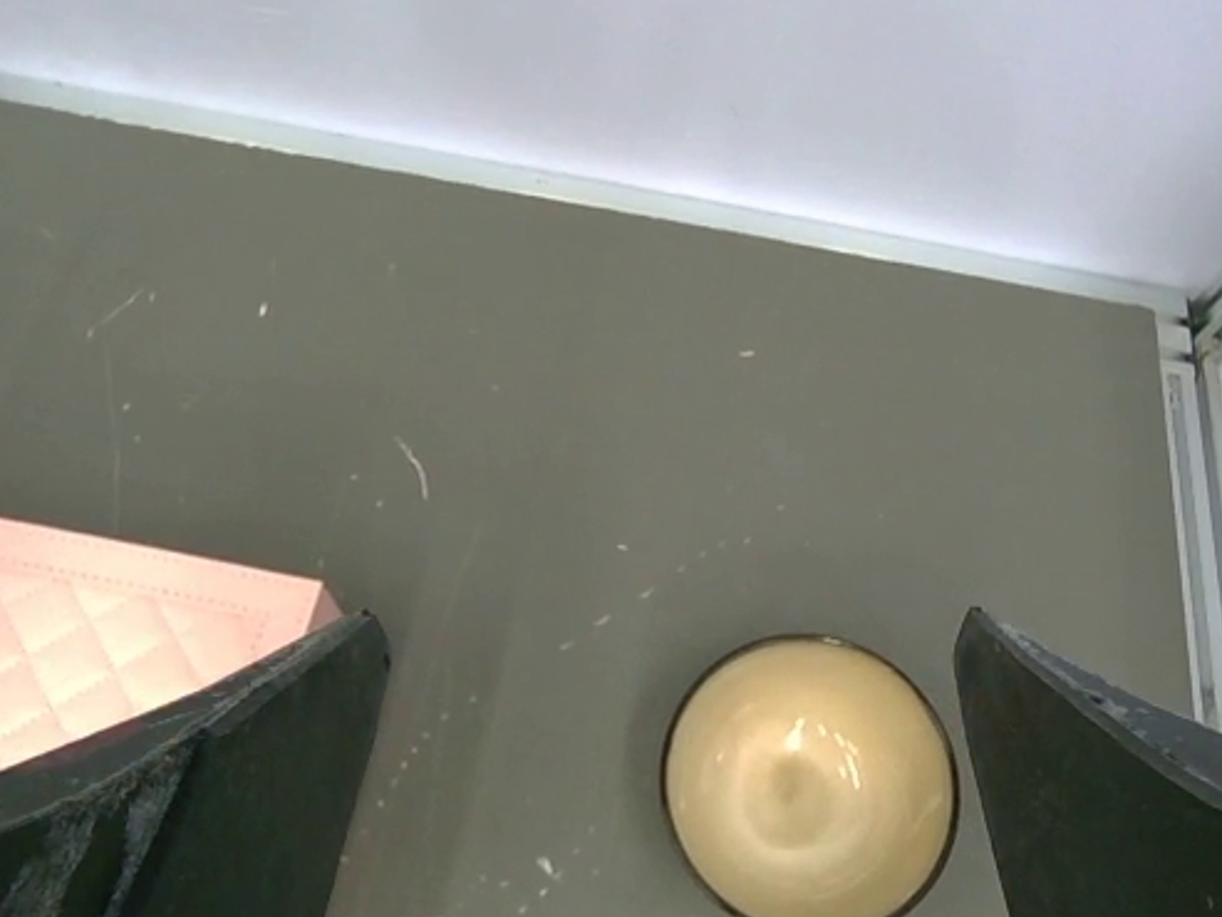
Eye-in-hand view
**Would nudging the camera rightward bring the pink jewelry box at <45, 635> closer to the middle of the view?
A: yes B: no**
B

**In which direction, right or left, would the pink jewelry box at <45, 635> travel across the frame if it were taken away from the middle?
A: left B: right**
A

